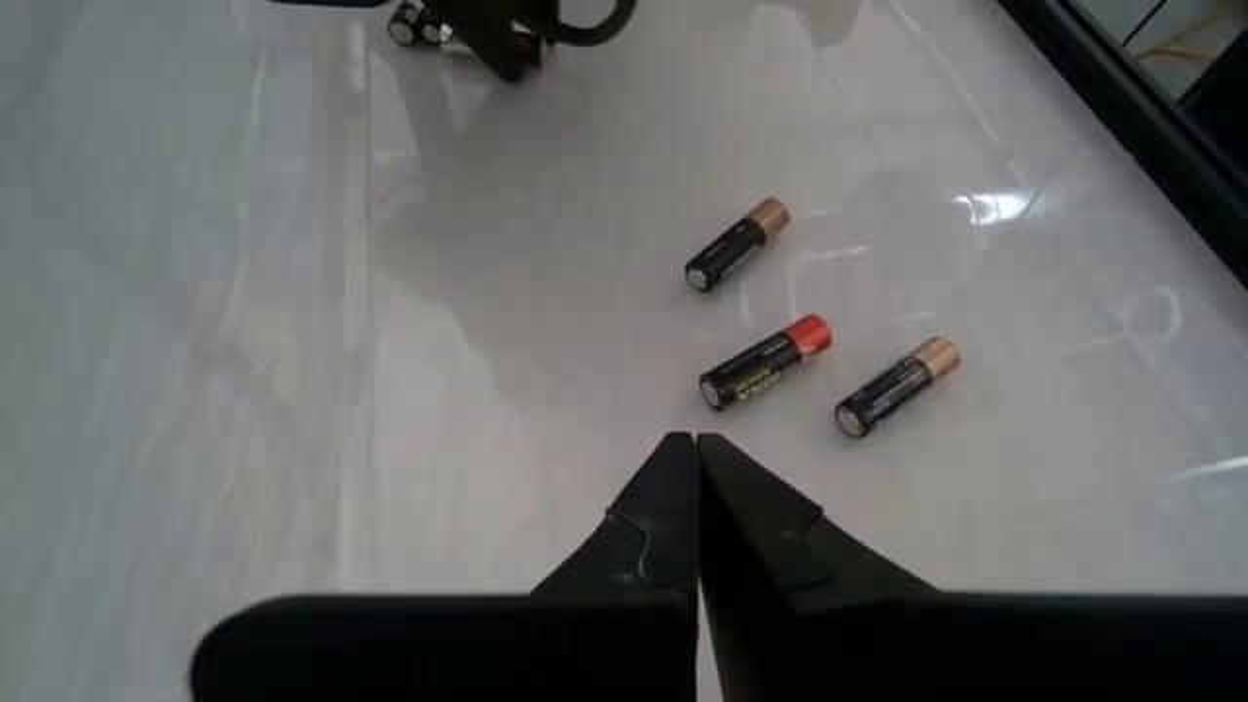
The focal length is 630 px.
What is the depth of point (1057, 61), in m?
0.326
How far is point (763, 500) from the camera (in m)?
0.078
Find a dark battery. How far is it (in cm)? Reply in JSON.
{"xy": [761, 225], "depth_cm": 24.7}
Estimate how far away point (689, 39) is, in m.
0.326
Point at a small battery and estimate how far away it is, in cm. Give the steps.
Position in the image: (794, 344)
Endpoints: (704, 398), (828, 327)
Apparent span = √((828 − 704)² + (398 − 327)²) = 143 px
True span ≈ 5.2 cm
Distance from the camera = focal length × true span ÷ apparent span = 630 × 5.2 ÷ 143 = 22.9 cm
